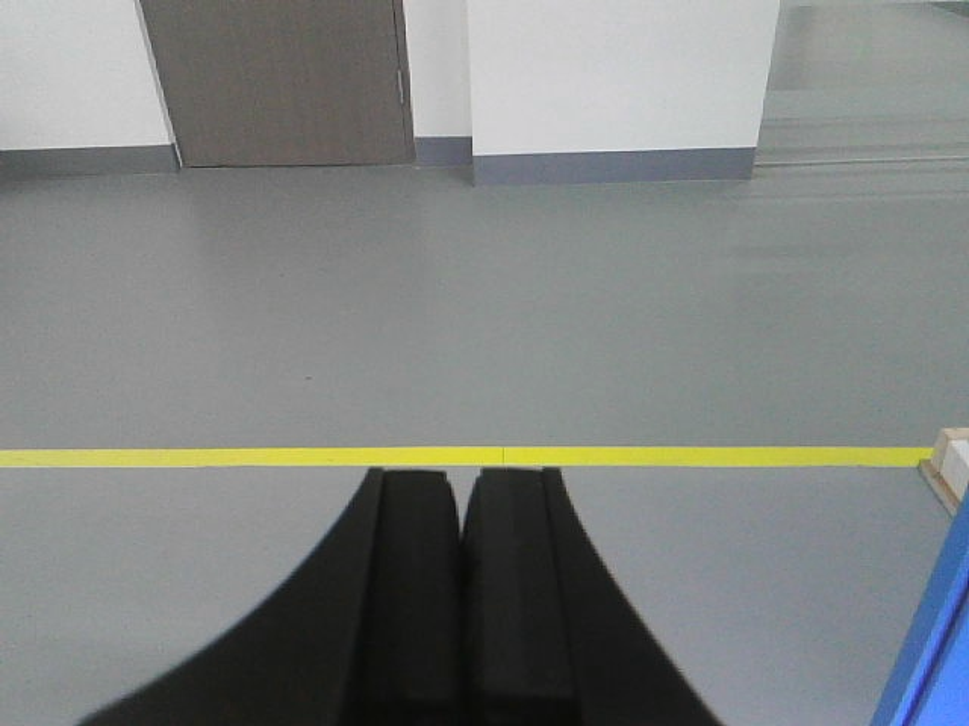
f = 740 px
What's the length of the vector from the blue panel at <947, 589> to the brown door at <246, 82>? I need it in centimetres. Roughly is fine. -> 273cm.
